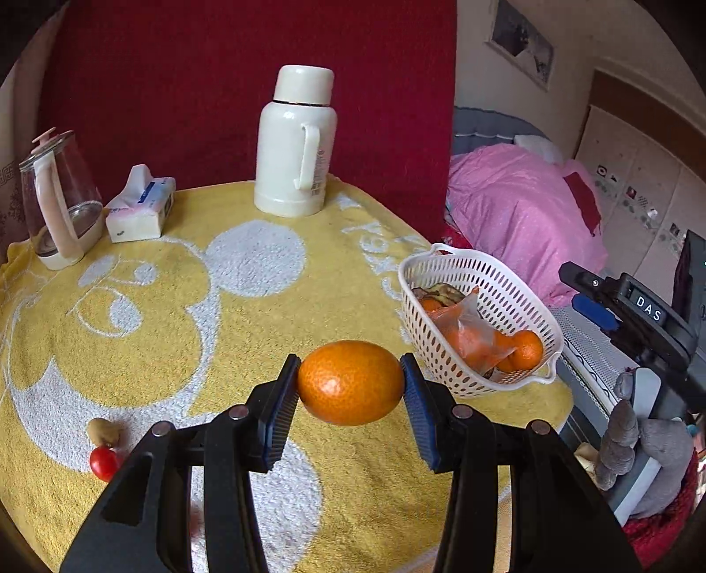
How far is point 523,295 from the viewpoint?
272 mm

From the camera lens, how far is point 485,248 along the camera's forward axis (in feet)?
3.65

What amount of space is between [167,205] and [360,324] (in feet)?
1.15

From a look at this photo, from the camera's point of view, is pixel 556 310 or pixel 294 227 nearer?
pixel 294 227

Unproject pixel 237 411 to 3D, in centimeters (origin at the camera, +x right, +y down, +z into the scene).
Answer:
(-3.6, 3.9, 7.5)

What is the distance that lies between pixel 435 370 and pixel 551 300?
106.8 centimetres

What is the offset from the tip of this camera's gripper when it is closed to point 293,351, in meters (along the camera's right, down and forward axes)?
(-0.052, 0.021, 0.111)

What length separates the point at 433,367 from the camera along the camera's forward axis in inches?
8.89

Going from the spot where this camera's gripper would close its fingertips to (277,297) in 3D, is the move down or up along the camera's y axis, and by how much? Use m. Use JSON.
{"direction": "up", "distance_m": 0.028}

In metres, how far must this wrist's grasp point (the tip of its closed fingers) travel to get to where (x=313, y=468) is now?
0.11

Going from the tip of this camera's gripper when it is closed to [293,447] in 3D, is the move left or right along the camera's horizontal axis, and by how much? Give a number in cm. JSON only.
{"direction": "left", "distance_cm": 4.3}

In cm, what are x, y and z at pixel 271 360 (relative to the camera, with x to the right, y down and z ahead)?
(-7.0, 6.2, 23.0)

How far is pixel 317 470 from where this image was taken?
16.6 cm

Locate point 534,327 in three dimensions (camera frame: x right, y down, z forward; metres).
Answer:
(0.210, 0.042, 0.256)

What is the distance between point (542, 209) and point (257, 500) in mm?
1250

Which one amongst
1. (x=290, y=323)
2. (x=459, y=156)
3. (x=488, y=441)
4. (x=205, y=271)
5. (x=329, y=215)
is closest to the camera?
(x=488, y=441)

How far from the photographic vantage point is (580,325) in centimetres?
89.4

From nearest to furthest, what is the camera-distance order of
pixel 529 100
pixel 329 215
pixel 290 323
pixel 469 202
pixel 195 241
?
pixel 290 323, pixel 195 241, pixel 329 215, pixel 469 202, pixel 529 100

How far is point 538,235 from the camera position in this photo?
2.915 ft

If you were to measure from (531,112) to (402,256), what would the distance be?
91.69 inches

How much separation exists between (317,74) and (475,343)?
39.3cm

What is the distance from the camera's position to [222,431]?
0.214 feet

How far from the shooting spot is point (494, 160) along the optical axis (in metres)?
1.24

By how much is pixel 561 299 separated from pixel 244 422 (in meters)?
1.32

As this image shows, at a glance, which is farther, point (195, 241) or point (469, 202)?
point (469, 202)

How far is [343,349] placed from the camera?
10.6 centimetres

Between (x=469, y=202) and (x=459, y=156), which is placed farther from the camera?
(x=459, y=156)
